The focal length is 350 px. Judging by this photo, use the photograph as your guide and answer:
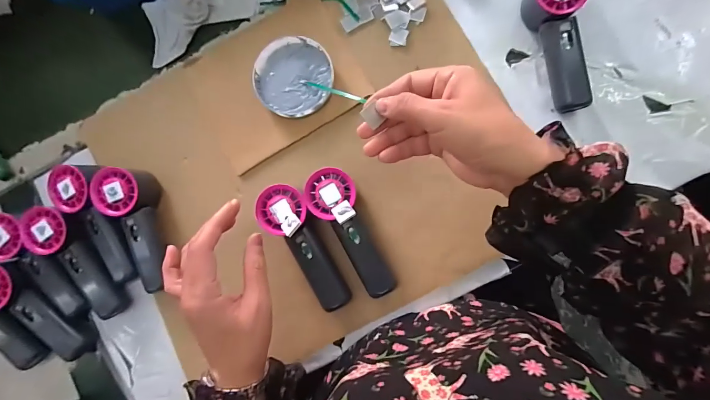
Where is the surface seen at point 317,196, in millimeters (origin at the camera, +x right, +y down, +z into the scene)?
(-41, -4, 384)

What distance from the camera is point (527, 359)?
21.8 centimetres

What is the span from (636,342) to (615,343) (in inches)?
0.82

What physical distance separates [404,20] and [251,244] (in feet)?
1.087

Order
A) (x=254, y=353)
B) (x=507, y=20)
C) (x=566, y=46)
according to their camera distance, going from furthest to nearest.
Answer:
(x=507, y=20) > (x=566, y=46) > (x=254, y=353)

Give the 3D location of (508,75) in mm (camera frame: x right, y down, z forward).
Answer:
(191, -155, 428)

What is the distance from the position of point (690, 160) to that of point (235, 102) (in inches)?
21.24

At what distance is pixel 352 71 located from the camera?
433 mm

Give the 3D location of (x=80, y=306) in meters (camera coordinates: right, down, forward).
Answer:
(-0.344, 0.133, 0.433)

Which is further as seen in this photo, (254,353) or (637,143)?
(637,143)

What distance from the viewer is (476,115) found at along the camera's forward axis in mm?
247

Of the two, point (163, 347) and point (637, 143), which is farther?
point (163, 347)

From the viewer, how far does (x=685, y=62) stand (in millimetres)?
410

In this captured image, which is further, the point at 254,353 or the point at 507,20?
the point at 507,20

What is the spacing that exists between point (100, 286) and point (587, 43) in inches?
26.53

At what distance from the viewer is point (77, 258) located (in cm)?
42.6

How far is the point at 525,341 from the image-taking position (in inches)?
9.53

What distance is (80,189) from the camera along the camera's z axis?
0.413m

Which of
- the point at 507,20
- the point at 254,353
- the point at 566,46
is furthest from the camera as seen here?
the point at 507,20

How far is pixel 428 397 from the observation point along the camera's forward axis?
21.9cm

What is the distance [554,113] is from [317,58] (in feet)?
0.974

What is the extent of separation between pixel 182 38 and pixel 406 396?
1.669 ft

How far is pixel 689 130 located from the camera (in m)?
0.399
